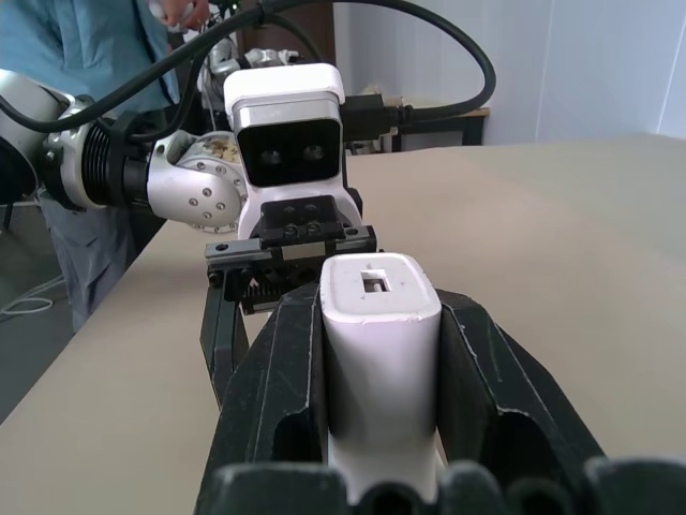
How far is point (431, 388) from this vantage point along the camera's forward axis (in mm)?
78

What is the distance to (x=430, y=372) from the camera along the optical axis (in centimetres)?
7.7

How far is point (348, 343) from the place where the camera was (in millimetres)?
74

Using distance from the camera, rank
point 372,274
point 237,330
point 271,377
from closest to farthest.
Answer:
point 271,377 → point 372,274 → point 237,330

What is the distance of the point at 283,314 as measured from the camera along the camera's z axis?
0.253 ft

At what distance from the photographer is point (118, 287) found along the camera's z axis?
356 mm

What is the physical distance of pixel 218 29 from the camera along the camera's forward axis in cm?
18.8

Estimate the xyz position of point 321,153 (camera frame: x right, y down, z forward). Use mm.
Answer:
(-7, -44, 183)

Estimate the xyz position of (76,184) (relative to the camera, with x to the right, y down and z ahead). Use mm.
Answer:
(-168, -47, 272)

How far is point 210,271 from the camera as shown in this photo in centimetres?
18.4

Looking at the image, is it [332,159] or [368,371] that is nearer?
[368,371]

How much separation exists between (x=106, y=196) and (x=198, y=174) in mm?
71

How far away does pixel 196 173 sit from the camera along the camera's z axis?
0.899 feet

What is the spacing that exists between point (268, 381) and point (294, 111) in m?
0.131

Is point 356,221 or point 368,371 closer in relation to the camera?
point 368,371

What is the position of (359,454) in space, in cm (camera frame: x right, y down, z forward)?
(0.4, 3.8, 8.2)

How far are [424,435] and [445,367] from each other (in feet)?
0.052

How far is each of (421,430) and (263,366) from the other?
3.6 centimetres

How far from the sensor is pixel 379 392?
7.7 centimetres

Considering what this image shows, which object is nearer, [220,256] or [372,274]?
[372,274]

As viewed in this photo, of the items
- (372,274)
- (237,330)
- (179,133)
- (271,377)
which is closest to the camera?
(271,377)

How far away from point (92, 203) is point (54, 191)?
0.025 meters
